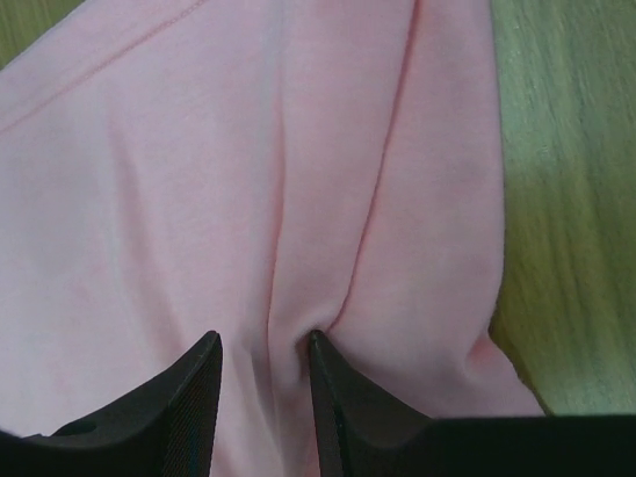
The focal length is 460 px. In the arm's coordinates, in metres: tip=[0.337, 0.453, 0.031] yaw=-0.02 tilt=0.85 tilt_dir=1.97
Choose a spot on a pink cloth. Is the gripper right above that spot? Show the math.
Pink cloth: at (259, 171)
Going straight down, the gripper lands at: (271, 337)
Gap right in the picture: about -0.004 m
Gap up in the picture: about 0.055 m
Picture right, in the arm's axes = (cos(yaw), sin(yaw)) = (cos(-0.02), sin(-0.02)) = (1.000, -0.020)
Picture up, in the arm's axes = (-sin(yaw), cos(yaw)) = (0.020, 1.000)
Move = gap right * picture right + gap up * picture up = -0.004 * (1.000, -0.020) + 0.055 * (0.020, 1.000) = (-0.003, 0.055) m
Goal = tip + move = (0.337, 0.453) + (-0.003, 0.055) = (0.334, 0.508) m
Distance to move = sqrt((-0.003)^2 + 0.055^2) = 0.055 m
Lined up (within 0.02 m)? 0.055 >= 0.02, so no
